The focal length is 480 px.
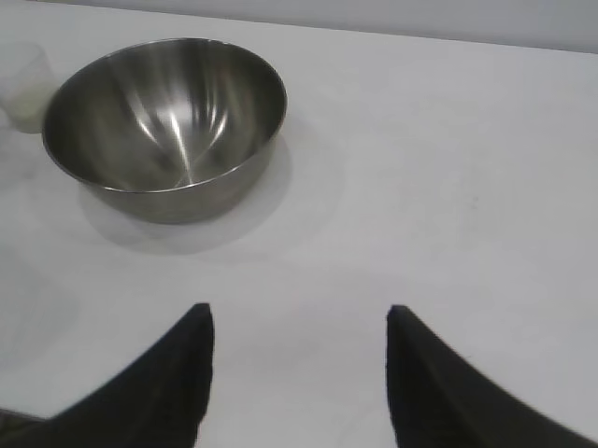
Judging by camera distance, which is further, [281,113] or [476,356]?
[281,113]

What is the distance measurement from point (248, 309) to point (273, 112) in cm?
18.4

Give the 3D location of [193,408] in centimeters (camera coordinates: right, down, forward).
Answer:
(-2.3, 4.1, 10.2)

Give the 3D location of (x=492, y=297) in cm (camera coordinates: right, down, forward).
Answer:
(14.8, 6.5, 37.4)

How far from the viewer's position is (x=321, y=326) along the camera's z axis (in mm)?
359

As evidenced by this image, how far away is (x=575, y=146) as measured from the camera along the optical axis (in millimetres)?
488

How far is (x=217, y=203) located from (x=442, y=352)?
322 mm

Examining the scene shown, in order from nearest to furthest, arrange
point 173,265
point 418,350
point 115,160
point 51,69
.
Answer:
point 418,350 → point 173,265 → point 115,160 → point 51,69

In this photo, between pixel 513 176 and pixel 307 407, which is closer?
pixel 307 407

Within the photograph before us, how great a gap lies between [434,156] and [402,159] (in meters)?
0.033

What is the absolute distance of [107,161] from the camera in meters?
0.452

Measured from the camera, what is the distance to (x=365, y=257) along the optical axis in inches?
15.78

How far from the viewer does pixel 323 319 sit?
0.363 metres

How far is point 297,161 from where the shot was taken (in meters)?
0.482

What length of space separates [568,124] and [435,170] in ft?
0.541

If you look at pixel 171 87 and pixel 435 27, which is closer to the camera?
pixel 171 87

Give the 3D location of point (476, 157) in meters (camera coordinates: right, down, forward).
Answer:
(0.173, -0.056, 0.480)

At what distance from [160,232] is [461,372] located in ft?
1.203

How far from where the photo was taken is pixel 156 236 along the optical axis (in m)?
0.419

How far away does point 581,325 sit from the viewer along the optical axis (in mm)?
358

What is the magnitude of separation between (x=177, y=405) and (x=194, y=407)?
0.015 m

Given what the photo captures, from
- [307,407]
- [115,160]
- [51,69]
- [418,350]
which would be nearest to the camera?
[418,350]

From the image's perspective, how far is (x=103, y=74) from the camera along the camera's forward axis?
461 mm
